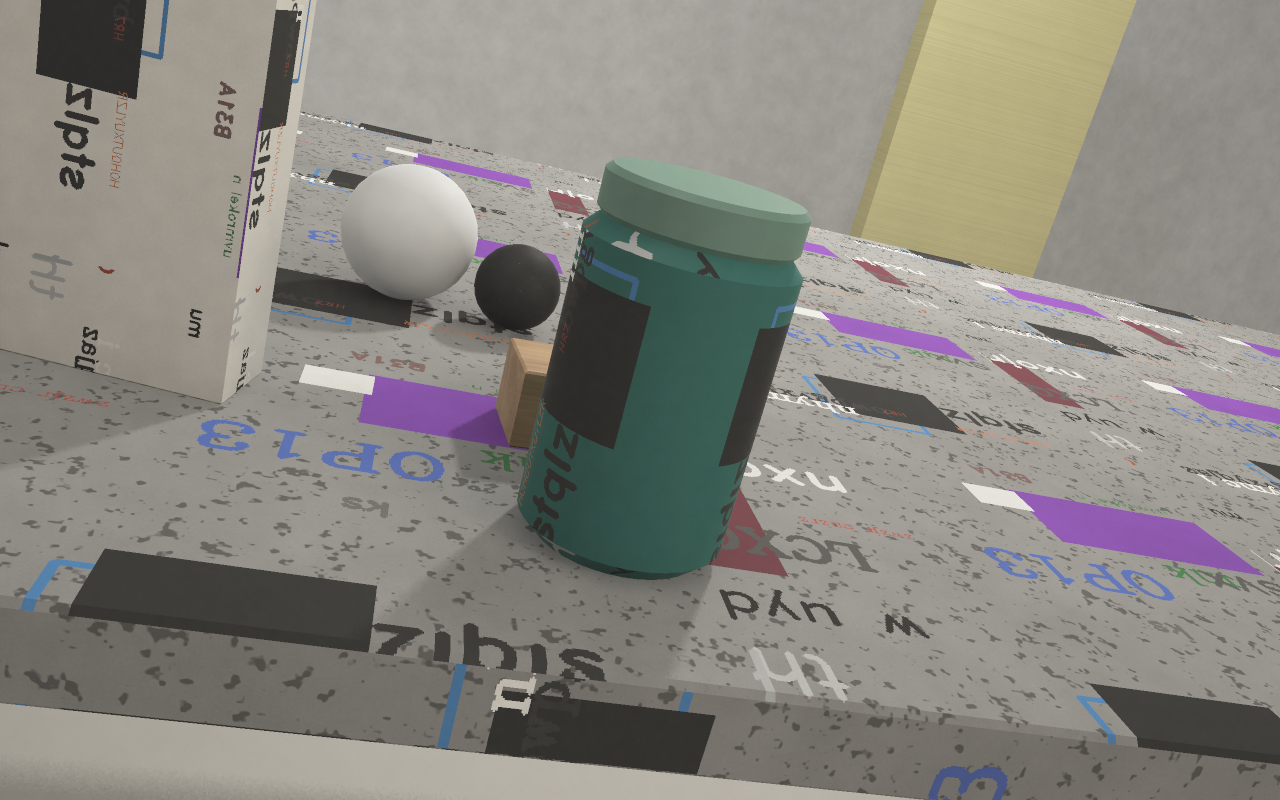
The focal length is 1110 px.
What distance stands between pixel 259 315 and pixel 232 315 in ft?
0.089

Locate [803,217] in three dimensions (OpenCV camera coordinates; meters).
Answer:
(0.047, -0.053, 0.319)

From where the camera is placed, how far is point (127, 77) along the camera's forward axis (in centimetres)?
35.1

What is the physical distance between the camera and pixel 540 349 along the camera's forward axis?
1.422 feet

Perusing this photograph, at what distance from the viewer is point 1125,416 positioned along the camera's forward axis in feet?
2.356

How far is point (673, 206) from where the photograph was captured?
30.3 cm

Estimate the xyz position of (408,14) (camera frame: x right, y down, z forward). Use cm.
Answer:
(-62.9, -104.7, 300.7)

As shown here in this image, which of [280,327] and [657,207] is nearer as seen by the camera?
[657,207]

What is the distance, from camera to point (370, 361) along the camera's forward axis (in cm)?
46.3

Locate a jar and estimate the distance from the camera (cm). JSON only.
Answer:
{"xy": [661, 368], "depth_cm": 31.3}

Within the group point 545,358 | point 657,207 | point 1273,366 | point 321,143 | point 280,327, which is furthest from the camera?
point 1273,366

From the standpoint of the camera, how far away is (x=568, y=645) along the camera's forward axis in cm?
29.7

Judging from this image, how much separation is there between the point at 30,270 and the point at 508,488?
176 mm

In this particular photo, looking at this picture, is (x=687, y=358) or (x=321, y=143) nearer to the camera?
(x=687, y=358)

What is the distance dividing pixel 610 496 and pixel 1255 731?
0.219 m

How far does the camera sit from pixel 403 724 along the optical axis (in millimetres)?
284

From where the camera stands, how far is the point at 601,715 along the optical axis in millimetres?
293

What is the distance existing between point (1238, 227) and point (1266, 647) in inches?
179.63
